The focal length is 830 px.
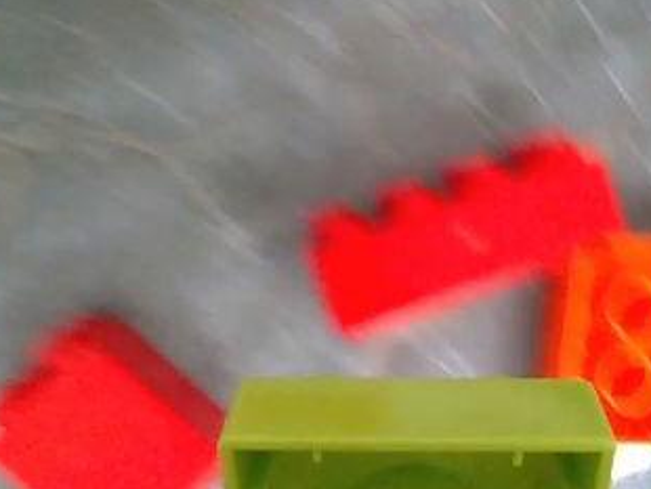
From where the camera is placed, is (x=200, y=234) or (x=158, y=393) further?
(x=200, y=234)

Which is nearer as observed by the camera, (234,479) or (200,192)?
(234,479)

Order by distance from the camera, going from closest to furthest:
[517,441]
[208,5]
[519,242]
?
[517,441] → [519,242] → [208,5]

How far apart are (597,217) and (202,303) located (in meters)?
0.091

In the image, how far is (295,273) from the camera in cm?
19.6

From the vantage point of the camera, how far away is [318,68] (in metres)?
0.193

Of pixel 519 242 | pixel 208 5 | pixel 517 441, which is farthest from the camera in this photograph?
pixel 208 5

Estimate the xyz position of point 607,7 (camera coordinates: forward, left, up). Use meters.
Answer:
(0.195, -0.067, 0.056)

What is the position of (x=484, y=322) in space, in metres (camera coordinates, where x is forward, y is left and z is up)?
(0.199, -0.039, -0.019)

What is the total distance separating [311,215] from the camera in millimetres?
195

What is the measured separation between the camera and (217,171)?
0.634 feet

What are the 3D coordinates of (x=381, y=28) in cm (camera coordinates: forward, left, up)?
(19.3, -1.3, 4.9)

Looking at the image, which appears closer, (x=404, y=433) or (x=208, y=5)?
(x=404, y=433)

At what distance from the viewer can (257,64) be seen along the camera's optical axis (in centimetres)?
19.2

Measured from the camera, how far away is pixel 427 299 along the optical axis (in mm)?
167

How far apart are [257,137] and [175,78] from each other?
0.072 ft

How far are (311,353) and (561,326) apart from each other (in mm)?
59

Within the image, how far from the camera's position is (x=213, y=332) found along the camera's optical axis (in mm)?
196

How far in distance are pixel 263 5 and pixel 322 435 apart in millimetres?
144

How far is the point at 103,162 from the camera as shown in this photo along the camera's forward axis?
19.2cm

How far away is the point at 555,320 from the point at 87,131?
0.114 meters

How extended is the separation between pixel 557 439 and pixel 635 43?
0.157m

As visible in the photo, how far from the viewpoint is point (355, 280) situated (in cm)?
16.6
